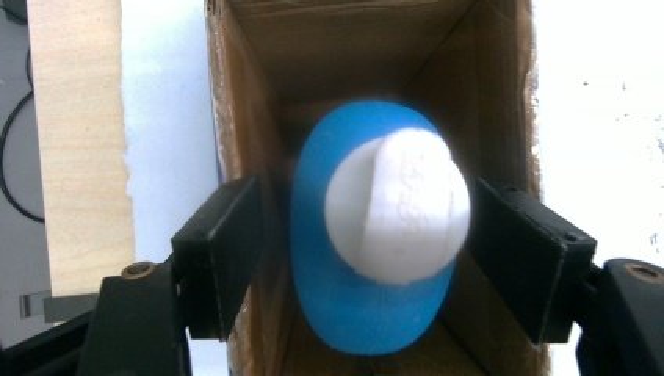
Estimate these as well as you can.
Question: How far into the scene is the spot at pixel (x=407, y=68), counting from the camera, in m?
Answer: 0.185 m

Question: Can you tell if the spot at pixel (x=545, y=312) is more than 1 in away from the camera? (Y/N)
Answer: Y

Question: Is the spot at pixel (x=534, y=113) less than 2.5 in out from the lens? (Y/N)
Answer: N

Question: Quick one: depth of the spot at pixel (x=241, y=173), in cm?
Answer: 10.0 cm

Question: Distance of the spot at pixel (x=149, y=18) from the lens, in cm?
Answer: 27.4 cm

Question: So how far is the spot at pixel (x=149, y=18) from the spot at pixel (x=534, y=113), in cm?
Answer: 29.4 cm

